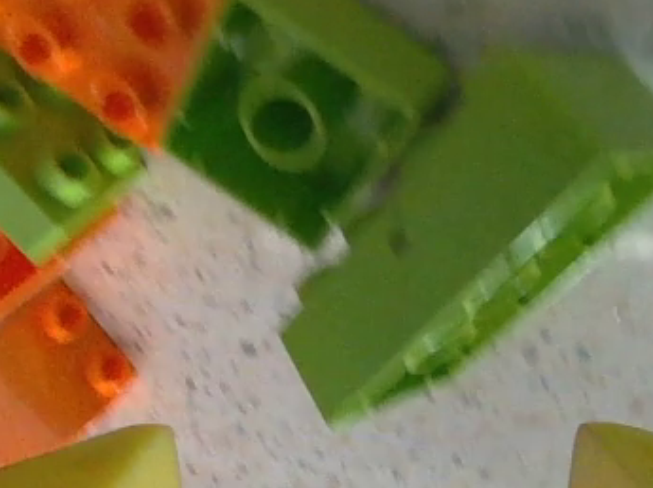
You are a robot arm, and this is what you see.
Q1. lateral offset of the long lime brick near [25, 154] from the gripper fingers (cm)? Digits only. Positive means right.
A1. -5.8

Q2. Would the tool's pointing direction hit within 3cm of the small green brick near [555, 148]? True or false?
A2. false

Q3. Determine, in the wrist camera frame, whether the TCP must shift up or down to point straight at the long lime brick near [25, 154].
A3. up

